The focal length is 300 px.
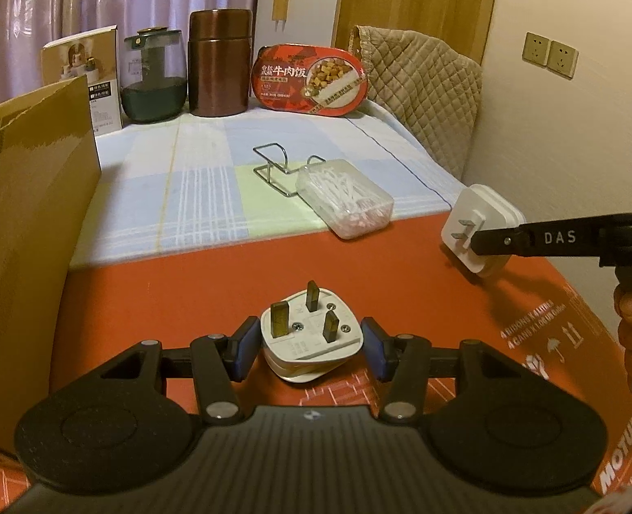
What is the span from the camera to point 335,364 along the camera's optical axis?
0.14 metres

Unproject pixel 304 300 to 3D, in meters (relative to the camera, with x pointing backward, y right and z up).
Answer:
(-0.161, -0.006, -0.023)

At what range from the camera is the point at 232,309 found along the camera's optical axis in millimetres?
194

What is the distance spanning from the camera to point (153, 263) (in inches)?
8.40

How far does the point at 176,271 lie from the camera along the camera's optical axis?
21.1cm

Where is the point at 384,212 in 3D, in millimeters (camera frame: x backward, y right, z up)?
(-265, 61, 40)

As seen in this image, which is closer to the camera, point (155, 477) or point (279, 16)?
point (155, 477)

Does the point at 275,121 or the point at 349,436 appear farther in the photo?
the point at 275,121

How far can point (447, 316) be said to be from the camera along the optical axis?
20.9 cm

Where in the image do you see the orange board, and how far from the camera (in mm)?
(189, 292), 199 mm

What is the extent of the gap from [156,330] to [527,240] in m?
0.24

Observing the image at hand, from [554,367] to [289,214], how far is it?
268 mm

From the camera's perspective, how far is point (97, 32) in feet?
0.92

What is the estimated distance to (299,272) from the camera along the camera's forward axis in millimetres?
227

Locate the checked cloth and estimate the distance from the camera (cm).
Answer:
(189,186), 29.7 cm

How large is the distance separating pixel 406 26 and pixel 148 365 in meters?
0.80

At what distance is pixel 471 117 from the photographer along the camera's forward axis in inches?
28.37

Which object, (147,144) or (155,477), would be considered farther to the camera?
(147,144)

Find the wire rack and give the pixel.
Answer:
[275,169]

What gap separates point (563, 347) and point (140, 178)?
1.506ft
